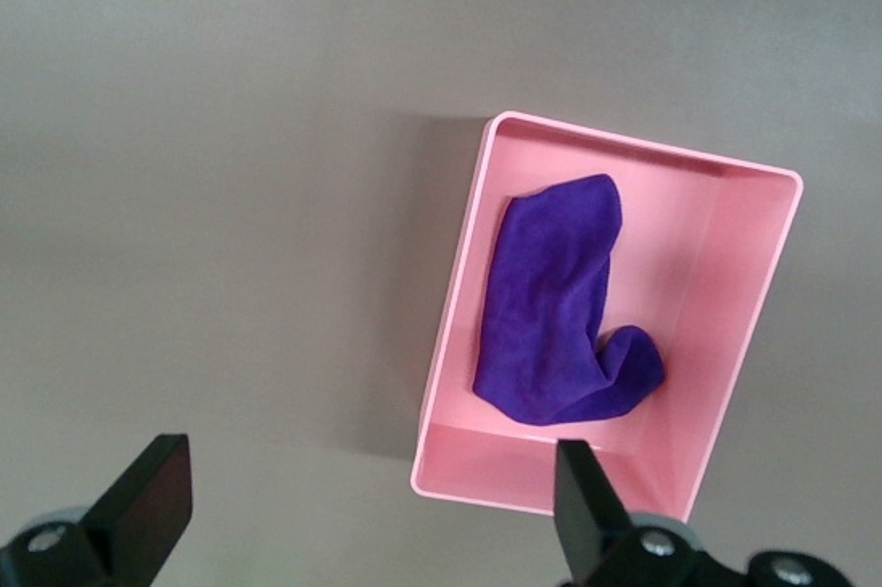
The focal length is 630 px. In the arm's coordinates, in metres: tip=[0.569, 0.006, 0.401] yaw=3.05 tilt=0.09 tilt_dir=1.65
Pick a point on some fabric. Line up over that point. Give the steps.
Fabric: pixel (543, 375)
Spot straight below the gripper: (397, 201)
Error right in the picture ~ 0.131 m
Error up in the picture ~ -0.159 m
Picture right, in the arm's axes = (cos(yaw), sin(yaw)) = (cos(3.05), sin(3.05)) = (-0.996, 0.091)
Picture up, in the arm's axes = (-sin(yaw), cos(yaw)) = (-0.091, -0.996)
Move = error right * picture right + error up * picture up = 0.131 * (-0.996, 0.091) + (-0.159) * (-0.091, -0.996) = (-0.116, 0.170) m
Target = tip + move = (0.569, 0.006) + (-0.116, 0.170) = (0.453, 0.176) m
Length of the move = sqrt((-0.116)**2 + 0.170**2) = 0.206 m
Lined up before the move (within 0.02 m)? 0.206 >= 0.02, so no
